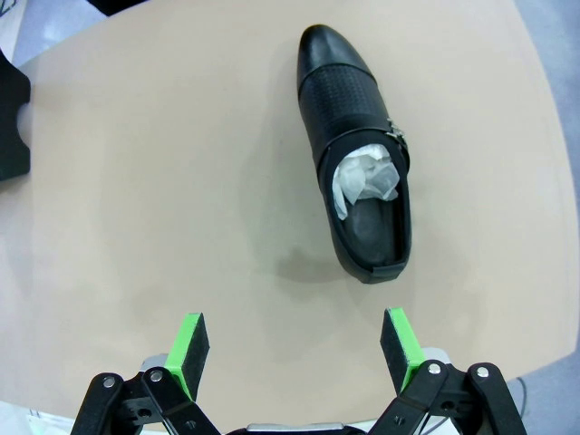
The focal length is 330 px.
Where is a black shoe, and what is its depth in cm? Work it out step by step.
Location: (345, 117)
Endpoints: (315, 161), (404, 139)
Size in the image = √((404 − 315)² + (161 − 139)²) = 92 px
Actual size ≈ 7.9 cm
Distance from the camera = focal length × actual size / size in the image = 330 × 7.9 / 92 = 28.3 cm
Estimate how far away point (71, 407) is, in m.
0.375
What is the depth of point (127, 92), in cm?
36.1
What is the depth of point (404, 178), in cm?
26.5
